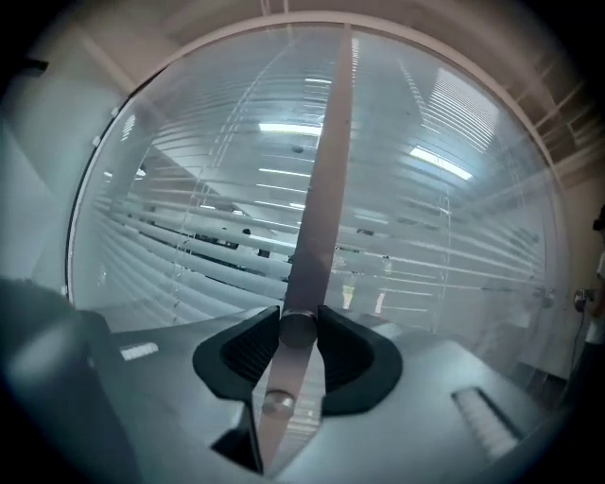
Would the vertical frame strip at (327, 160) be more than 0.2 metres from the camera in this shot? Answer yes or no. no
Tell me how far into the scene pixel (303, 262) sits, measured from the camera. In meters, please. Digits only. 0.106
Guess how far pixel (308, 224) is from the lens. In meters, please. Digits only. 0.109
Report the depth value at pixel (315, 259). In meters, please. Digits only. 0.107
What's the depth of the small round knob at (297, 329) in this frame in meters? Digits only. 0.095
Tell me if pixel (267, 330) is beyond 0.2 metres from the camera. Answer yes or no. no
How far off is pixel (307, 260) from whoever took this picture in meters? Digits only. 0.107
